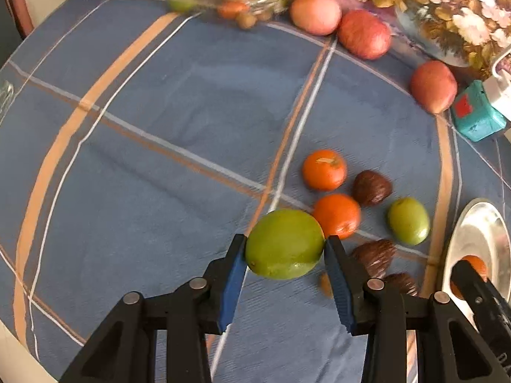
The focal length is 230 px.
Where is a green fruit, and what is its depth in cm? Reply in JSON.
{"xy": [284, 244], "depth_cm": 9.8}
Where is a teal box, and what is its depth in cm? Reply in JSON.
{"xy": [467, 119], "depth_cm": 28.2}
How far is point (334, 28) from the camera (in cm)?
26.5
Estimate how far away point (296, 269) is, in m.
0.10
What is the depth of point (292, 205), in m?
0.19
